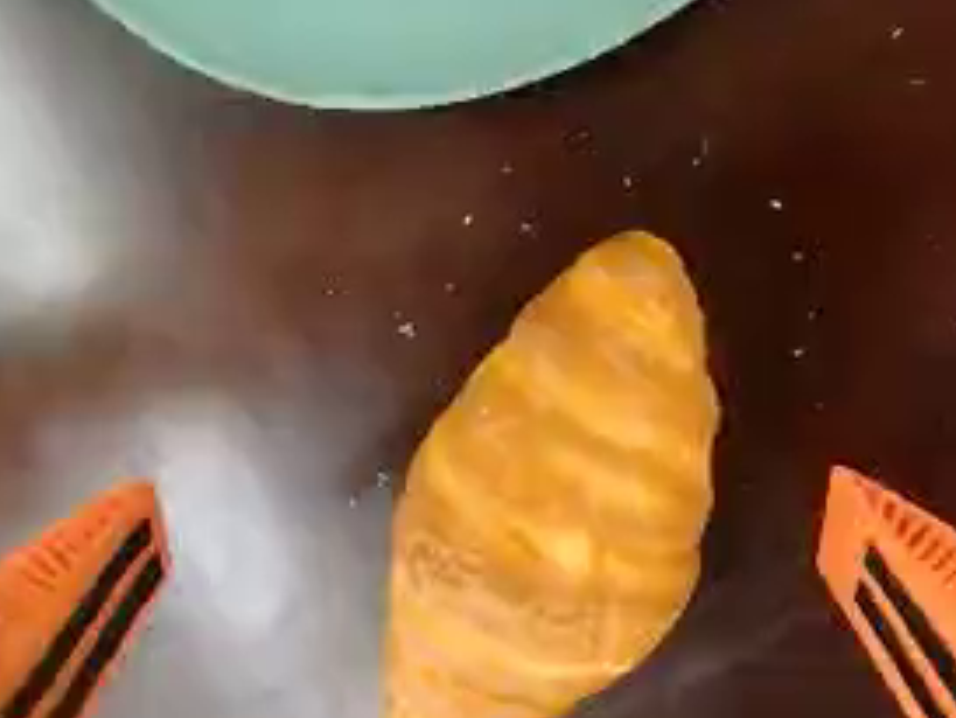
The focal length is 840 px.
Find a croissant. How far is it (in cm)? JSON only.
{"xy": [551, 513], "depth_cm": 17.0}
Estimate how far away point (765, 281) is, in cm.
19.0
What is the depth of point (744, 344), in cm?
19.4
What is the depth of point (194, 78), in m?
0.230
